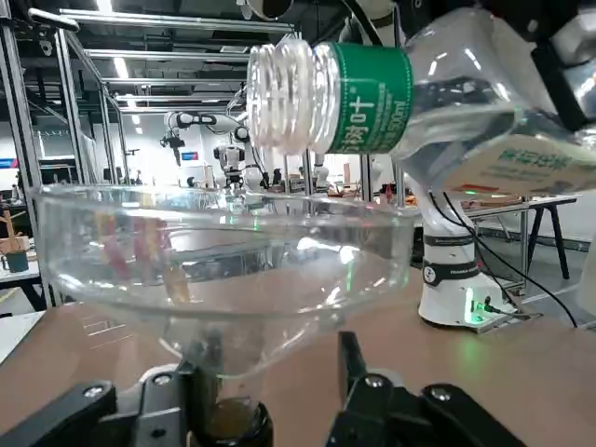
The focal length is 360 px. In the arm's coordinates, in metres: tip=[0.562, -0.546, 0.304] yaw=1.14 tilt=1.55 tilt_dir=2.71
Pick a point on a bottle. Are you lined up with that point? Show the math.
Bottle: at (441, 104)
Spot straight below the gripper: below the picture
Gap right in the picture: about 0.098 m
Gap up in the picture: about 0.067 m
Picture right, in the arm's axes = (cos(yaw), sin(yaw)) = (cos(1.14), sin(1.14)) = (0.418, 0.909)
Picture up, in the arm's axes = (-sin(yaw), cos(yaw)) = (-0.909, 0.418)
Move = gap right * picture right + gap up * picture up = 0.098 * (0.418, 0.909) + 0.067 * (-0.909, 0.418) = (-0.020, 0.117) m
Goal = tip + move = (0.562, -0.546) + (-0.020, 0.117) = (0.542, -0.429) m
Distance to move = sqrt((-0.020)^2 + 0.117^2) = 0.119 m
Lined up (within 0.02 m)? 0.119 >= 0.02, so no
